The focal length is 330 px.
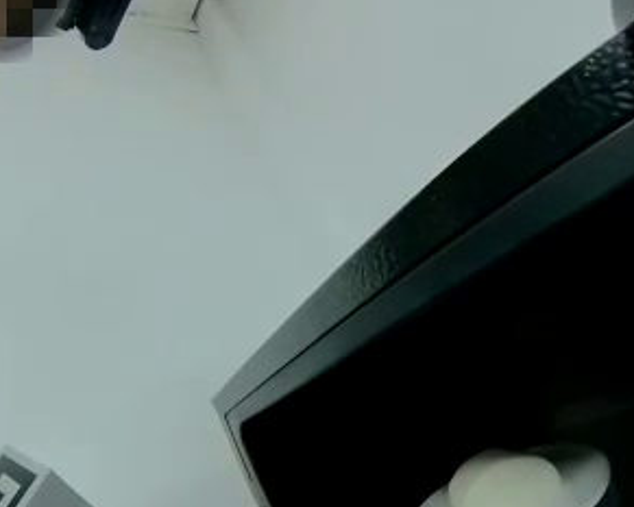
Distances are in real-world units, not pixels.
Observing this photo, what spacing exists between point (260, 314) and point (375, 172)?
378mm

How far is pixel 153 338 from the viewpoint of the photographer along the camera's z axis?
0.556 meters

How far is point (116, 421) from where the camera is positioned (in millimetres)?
443

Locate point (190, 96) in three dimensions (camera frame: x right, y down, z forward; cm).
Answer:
(-38.5, -49.3, 103.1)

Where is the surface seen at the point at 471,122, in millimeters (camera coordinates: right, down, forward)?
(252, -236, 546)

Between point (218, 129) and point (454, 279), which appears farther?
point (218, 129)

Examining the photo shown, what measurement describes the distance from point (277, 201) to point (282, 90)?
31.8 centimetres

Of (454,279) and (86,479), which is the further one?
(86,479)

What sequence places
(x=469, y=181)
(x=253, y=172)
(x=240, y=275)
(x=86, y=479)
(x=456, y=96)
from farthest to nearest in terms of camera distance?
(x=253, y=172), (x=240, y=275), (x=456, y=96), (x=86, y=479), (x=469, y=181)

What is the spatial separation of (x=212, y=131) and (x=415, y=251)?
3.268ft

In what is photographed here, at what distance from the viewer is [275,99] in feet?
3.183

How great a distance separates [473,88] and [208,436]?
2.445 ft

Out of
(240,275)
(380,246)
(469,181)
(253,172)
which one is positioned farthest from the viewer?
(253,172)

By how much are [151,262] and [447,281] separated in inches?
26.08

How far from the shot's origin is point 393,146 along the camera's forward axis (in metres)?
0.672

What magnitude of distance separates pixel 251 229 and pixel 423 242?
0.748 metres

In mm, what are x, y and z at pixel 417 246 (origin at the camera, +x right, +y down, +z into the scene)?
(30, -3, 98)

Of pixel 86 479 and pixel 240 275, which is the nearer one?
pixel 86 479

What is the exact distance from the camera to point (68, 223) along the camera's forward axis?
61.3 centimetres

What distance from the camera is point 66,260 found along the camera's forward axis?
568mm

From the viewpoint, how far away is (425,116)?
0.616 m

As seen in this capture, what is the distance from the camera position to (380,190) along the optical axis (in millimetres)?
698

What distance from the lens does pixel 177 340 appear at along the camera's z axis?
57.4cm
